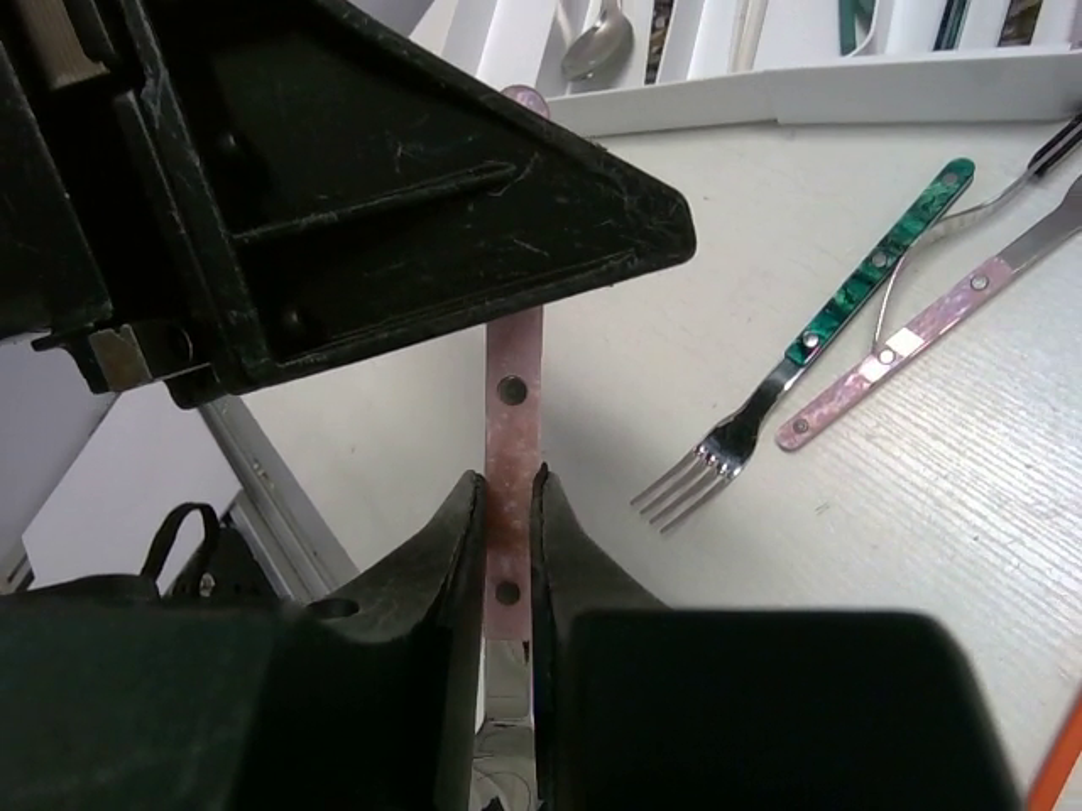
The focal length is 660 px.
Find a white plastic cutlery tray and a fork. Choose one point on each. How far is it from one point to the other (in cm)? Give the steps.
White plastic cutlery tray: pixel (896, 80), depth ≈ 28.7 cm
Fork: pixel (719, 457), depth ≈ 31.3 cm
Gap across the image ≈ 18.1 cm
Depth gap = 31.3 - 28.7 = 2.6 cm
Total distance = √(gap across the image² + depth gap²) = √(18.1² + 2.6²) = 18.3 cm
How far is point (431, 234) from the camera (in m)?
0.12
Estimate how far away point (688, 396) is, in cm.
32.9
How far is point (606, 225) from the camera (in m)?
0.12
